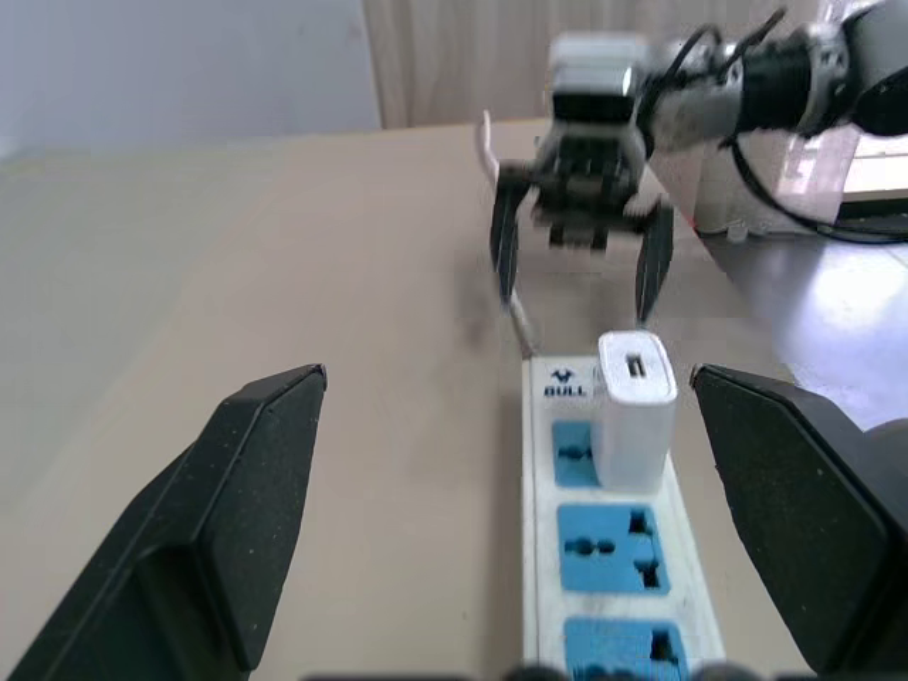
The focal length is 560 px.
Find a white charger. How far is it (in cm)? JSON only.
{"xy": [634, 389], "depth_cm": 19.4}
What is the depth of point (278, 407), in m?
0.08
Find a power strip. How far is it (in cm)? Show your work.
Location: (616, 596)
Edges: (523, 518), (687, 516)
Apparent size = √((687 − 523)² + (518 − 516)²) = 164 px
Real size ≈ 5.9 cm
Depth = focal length × real size ÷ apparent size = 560 × 5.9 ÷ 164 = 20.1 cm
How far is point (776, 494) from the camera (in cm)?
7.7
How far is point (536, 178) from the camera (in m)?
0.33
